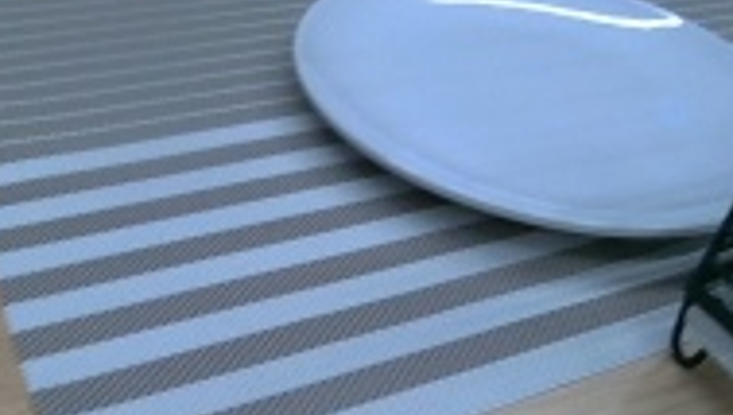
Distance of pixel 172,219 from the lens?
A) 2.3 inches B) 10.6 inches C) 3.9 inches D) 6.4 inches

B)

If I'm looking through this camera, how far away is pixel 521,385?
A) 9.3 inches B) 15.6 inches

A)

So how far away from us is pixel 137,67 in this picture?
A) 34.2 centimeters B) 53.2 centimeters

A)

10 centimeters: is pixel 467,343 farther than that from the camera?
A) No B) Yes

B)

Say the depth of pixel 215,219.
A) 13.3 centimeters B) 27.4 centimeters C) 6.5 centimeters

B)

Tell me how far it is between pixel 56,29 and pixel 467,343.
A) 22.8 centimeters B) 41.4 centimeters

A)

